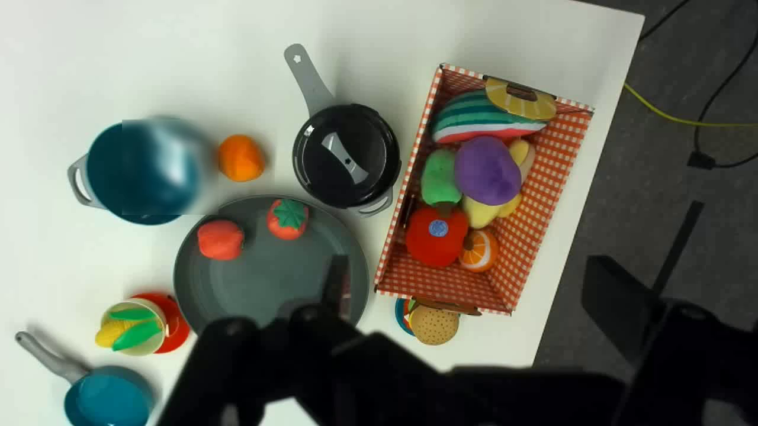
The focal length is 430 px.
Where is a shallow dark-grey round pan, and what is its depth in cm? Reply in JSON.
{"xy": [249, 286], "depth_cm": 59.8}
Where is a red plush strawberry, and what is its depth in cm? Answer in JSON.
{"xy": [288, 212], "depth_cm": 52.4}
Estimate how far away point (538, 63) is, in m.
0.55
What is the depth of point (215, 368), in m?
0.09
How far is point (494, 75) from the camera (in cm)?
54.5
